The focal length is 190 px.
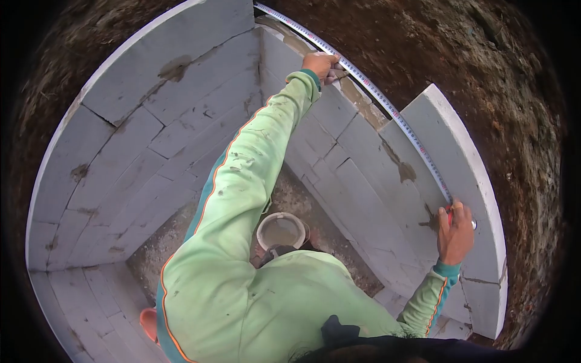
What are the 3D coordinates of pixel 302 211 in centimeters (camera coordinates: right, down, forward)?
(9.2, 24.6, 138.0)

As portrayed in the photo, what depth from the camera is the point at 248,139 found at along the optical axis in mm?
293

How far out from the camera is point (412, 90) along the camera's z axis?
37.0 cm

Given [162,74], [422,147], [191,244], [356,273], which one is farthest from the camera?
[356,273]

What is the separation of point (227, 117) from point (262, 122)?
68.8 centimetres

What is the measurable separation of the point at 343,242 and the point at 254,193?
1.246 m

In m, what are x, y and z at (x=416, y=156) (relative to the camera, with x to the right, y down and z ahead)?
(0.303, -0.054, 0.370)

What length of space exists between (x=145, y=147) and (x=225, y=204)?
0.650 meters

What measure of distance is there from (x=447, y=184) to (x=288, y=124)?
374 millimetres

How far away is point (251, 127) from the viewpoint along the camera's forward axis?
30.3cm

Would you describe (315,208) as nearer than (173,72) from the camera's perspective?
No

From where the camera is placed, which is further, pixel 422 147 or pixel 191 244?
pixel 422 147

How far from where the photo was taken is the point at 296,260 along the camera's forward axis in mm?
463

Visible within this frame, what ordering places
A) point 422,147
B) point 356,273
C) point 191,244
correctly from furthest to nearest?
point 356,273
point 422,147
point 191,244

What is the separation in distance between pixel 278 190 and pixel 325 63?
114.9 cm

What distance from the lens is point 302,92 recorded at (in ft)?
1.096

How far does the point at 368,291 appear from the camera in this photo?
4.027 feet

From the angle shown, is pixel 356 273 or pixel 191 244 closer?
pixel 191 244

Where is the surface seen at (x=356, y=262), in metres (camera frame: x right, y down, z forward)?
(0.529, 0.663, 1.306)

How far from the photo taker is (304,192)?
1.407m

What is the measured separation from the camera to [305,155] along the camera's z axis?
1.009 meters

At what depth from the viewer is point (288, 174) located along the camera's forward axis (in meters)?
1.421

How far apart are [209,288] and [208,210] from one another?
0.370ft
